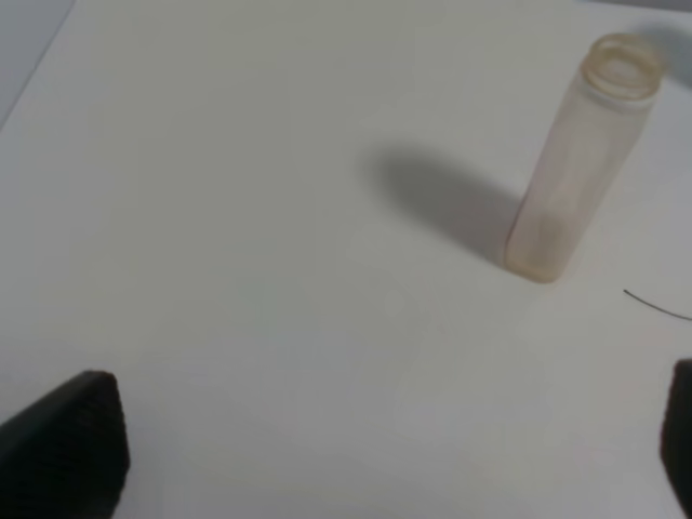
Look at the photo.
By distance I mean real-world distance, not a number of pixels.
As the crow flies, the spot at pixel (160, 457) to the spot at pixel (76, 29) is 36cm.
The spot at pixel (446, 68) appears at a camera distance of 51cm.
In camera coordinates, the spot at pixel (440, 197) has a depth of 45cm.
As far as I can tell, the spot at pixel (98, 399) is 12cm from the camera.
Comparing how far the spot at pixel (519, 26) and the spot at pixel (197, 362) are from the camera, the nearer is the spot at pixel (197, 362).
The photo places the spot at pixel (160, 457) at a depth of 36cm.
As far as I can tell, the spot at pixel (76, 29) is 53cm from the camera.
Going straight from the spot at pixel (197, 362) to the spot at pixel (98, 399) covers 28cm.
